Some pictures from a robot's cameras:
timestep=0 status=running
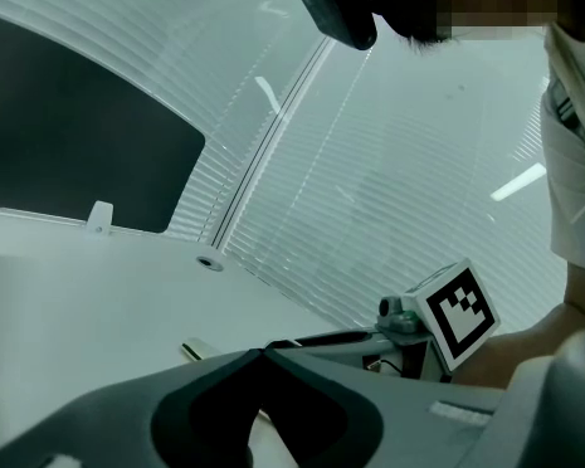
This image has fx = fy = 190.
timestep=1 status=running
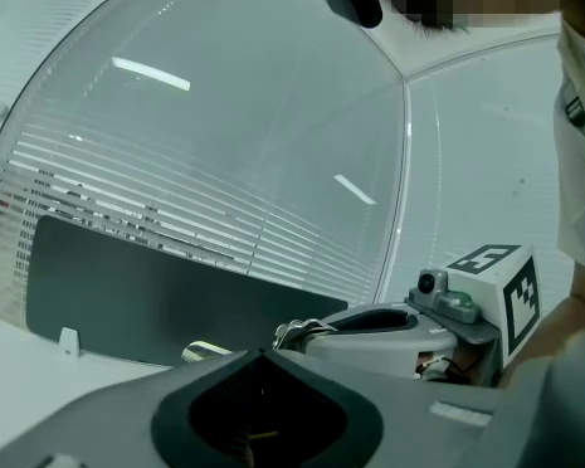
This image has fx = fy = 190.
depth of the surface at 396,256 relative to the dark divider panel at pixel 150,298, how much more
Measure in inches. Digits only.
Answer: 17.5
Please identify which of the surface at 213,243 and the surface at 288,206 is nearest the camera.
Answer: surface at 213,243
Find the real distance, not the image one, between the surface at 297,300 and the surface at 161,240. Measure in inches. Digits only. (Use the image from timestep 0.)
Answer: 14.6
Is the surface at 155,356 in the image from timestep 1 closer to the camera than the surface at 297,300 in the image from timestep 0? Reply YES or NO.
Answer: YES
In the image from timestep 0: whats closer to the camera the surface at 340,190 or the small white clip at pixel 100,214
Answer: small white clip at pixel 100,214
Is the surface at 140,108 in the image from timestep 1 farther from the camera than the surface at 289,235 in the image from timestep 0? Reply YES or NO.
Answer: NO
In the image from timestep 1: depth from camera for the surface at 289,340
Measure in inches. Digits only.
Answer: 5.1
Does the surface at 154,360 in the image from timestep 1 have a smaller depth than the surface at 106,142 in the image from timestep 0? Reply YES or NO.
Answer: NO
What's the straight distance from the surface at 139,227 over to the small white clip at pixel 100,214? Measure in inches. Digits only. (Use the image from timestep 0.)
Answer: 3.4
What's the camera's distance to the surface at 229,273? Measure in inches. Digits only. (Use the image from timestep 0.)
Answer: 16.4
